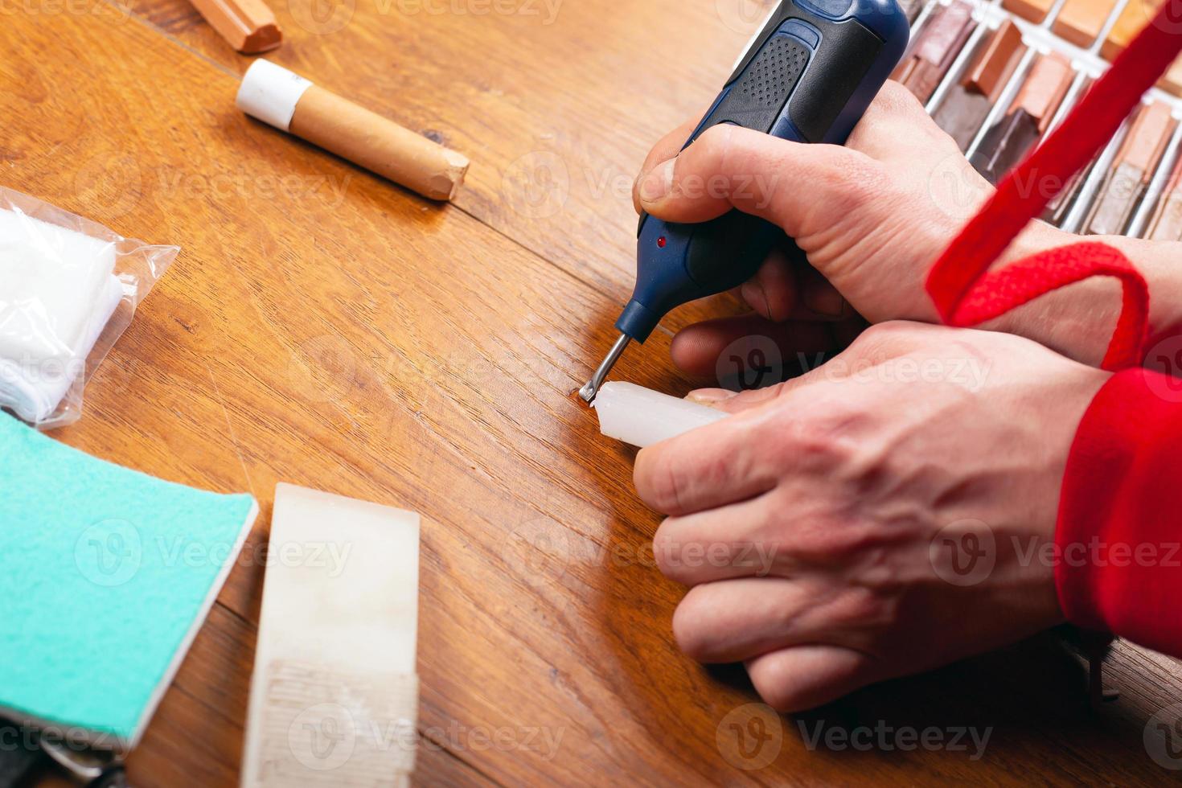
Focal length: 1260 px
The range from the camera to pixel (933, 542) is 35.0 centimeters.
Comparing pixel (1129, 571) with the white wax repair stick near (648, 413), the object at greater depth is the white wax repair stick near (648, 413).
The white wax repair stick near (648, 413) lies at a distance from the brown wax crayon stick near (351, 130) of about 14.6 centimeters.
